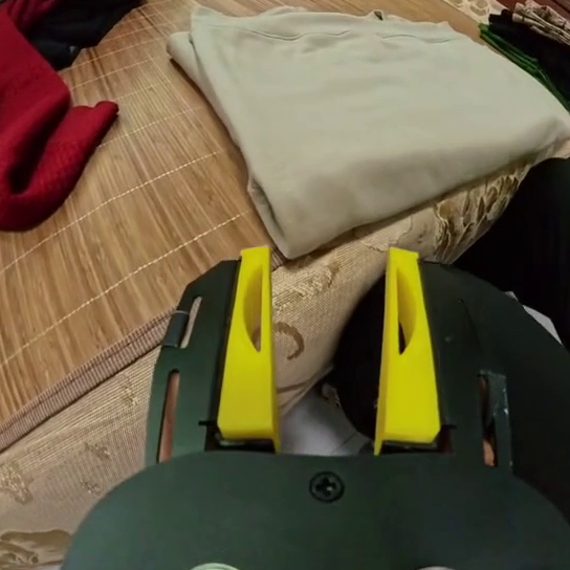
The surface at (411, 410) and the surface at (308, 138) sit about 18.8 cm from each other.
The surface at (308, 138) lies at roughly 19.4 cm from the camera.
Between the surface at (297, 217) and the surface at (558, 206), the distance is 40.7 cm.
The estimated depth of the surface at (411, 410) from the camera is 6.5 cm.
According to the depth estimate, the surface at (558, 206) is 29.5 cm from the camera.
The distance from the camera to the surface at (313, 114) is 20.9 cm.
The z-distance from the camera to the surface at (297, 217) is 17.9 cm.
